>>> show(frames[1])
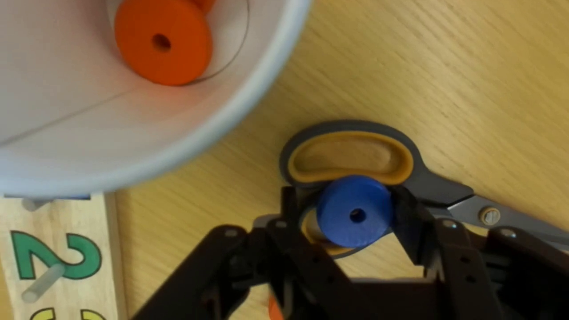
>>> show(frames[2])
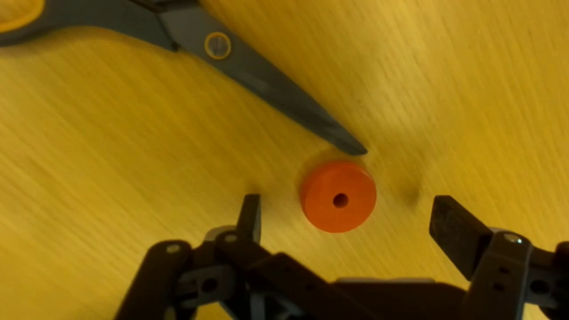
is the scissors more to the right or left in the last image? left
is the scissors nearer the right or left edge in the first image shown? right
